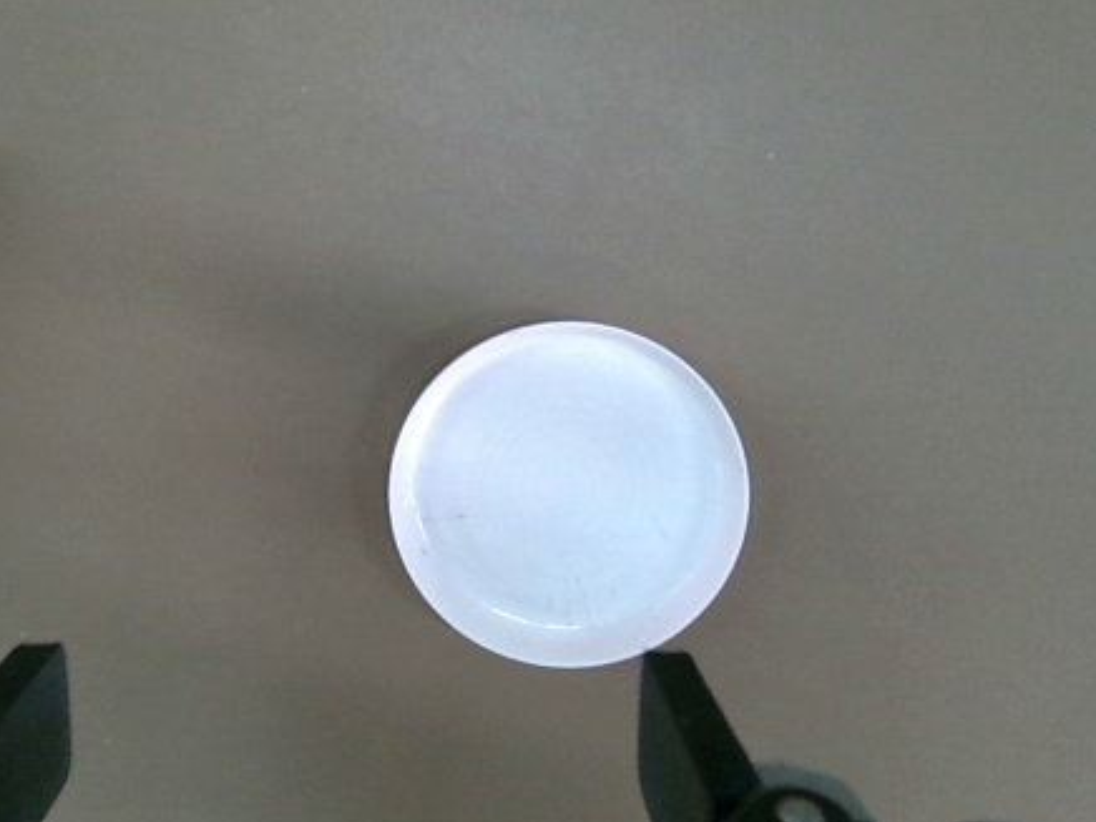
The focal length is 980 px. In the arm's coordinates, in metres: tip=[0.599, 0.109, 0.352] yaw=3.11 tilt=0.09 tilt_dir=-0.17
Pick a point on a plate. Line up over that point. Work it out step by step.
Plate: at (569, 493)
Where the gripper would land: (462, 369)
Offset right in the image ≈ 0.055 m
Offset up in the image ≈ -0.067 m
Image right, in the arm's axes = (cos(yaw), sin(yaw)) = (cos(3.11), sin(3.11)) = (-1.000, 0.032)
Image up, in the arm's axes = (-sin(yaw), cos(yaw)) = (-0.032, -1.000)
Move = offset right × image right + offset up × image up = 0.055 × (-1.000, 0.032) + (-0.067) × (-0.032, -1.000) = (-0.053, 0.069) m
Target = tip + move = (0.599, 0.109) + (-0.053, 0.069) = (0.546, 0.178) m
Distance to move = √((-0.053)² + 0.069²) = 0.087 m
Lined up before the move (within 0.02 m)? 0.087 ≥ 0.02, so no
